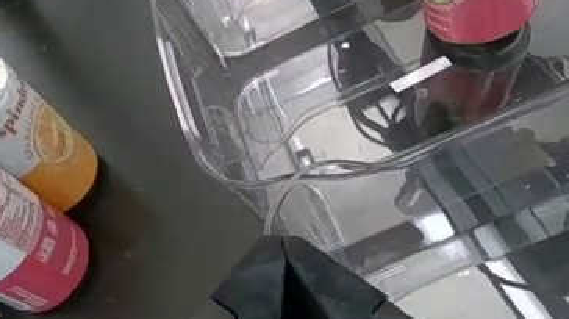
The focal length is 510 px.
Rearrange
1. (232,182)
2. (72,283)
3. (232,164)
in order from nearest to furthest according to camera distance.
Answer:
1. (232,182)
2. (232,164)
3. (72,283)

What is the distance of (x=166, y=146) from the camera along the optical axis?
37.1 cm

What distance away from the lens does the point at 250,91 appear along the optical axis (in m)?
0.38

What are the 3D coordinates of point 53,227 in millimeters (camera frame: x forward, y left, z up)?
(298, 142, -42)

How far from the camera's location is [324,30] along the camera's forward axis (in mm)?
388

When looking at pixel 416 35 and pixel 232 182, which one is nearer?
pixel 232 182

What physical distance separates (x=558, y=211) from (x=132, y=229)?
0.837ft

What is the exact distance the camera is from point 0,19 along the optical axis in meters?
0.53

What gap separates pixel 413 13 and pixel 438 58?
48mm

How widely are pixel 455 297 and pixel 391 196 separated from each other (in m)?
0.07

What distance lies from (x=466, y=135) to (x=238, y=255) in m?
0.15

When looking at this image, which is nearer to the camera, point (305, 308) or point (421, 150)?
point (305, 308)

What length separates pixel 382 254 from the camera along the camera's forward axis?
0.29 metres

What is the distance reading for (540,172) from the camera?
28.0 centimetres

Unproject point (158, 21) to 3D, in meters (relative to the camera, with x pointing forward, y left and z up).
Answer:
(0.272, 0.069, 0.076)

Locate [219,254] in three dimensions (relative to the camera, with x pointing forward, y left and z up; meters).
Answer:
(0.314, 0.041, -0.059)

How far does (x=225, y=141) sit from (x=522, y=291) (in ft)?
0.56

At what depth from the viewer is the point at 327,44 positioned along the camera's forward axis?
379 millimetres

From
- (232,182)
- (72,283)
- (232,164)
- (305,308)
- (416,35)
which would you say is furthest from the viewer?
(416,35)

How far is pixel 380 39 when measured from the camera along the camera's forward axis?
1.202 feet

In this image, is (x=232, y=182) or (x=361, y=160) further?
(x=361, y=160)

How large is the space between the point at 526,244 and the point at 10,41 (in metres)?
0.50

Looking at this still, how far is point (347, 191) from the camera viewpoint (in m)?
0.22
